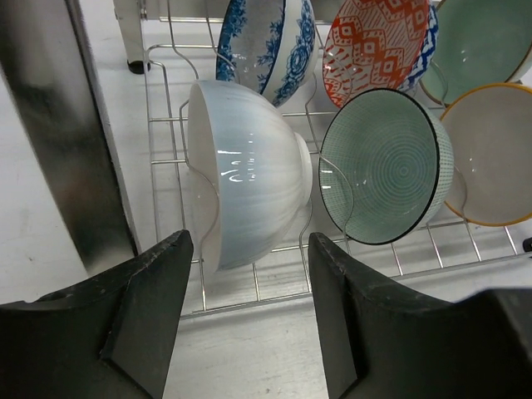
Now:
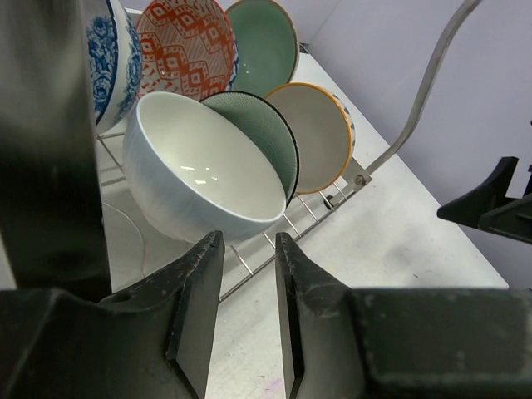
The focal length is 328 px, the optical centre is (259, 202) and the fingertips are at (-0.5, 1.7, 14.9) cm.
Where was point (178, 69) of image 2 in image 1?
[373, 55]
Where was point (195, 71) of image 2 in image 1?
[390, 58]
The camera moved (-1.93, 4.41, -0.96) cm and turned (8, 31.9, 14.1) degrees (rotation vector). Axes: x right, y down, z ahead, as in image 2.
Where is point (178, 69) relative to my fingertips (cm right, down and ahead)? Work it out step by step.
Same point in image 1: (373, 55)
Lens distortion: small
With the camera's turn undone = (373, 55) rotated by (-8, -31.9, -14.1) degrees = (154, 109)
Disparity in y = 109 − 69 = 40 px
Pixels from centre = 109 − 202 = -93 px
Depth = (focal length × move down − pixels from centre × move ahead) ÷ disparity = (328 × 4.41 − (-93) × (-0.96)) ÷ 40 = (1446.48 − 89.28) ÷ 40 = 1357.2 ÷ 40 = 33.9 cm
Right of the camera ≈ -8.5 cm
Down from the camera ≈ -14.0 cm
From the fingertips = (right, down, depth) − fingertips = (-8.5, -14.0, 33.9) − (-0.5, 1.7, 14.9) = (-8.0, -15.7, 19.0) cm
Between the fingers? no
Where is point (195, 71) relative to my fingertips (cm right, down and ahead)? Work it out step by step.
Same point in image 1: (390, 58)
Lens distortion: small
With the camera's turn undone = (390, 58) rotated by (-8, -31.9, -14.1) degrees = (170, 111)
Disparity in y = 111 − 71 = 40 px
Pixels from centre = 111 − 202 = -91 px
Depth = (focal length × move down − pixels from centre × move ahead) ÷ disparity = (328 × 4.41 − (-91) × (-0.96)) ÷ 40 = (1446.48 − 87.36) ÷ 40 = 1359.12 ÷ 40 = 34.0 cm
Right of the camera ≈ -6.7 cm
Down from the camera ≈ -13.8 cm
From the fingertips = (right, down, depth) − fingertips = (-6.7, -13.8, 34.0) − (-0.5, 1.7, 14.9) = (-6.2, -15.5, 19.1) cm
Between the fingers? no
